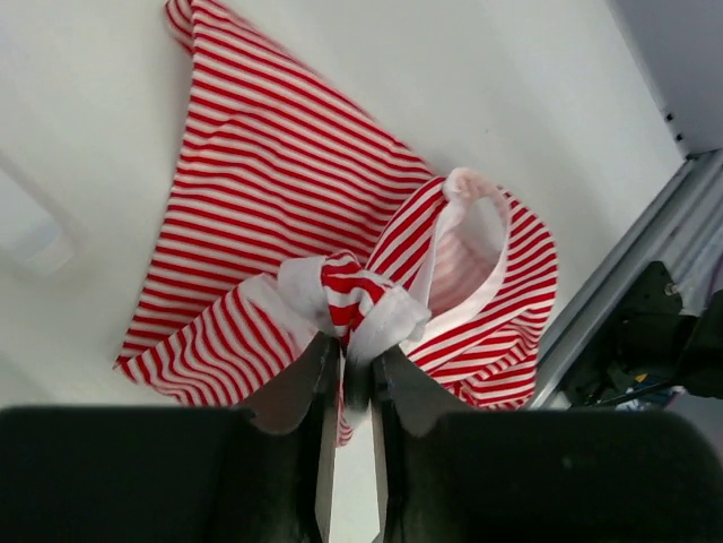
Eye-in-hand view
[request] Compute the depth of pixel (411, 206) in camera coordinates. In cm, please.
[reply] ~30.3 centimetres
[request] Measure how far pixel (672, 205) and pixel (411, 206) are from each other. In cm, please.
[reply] ~40.3 centimetres
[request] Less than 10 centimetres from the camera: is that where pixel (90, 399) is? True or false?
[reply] false
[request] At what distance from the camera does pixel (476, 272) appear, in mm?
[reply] ~315 millimetres
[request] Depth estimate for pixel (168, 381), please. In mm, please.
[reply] ~273 millimetres
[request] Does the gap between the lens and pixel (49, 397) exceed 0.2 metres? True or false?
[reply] true
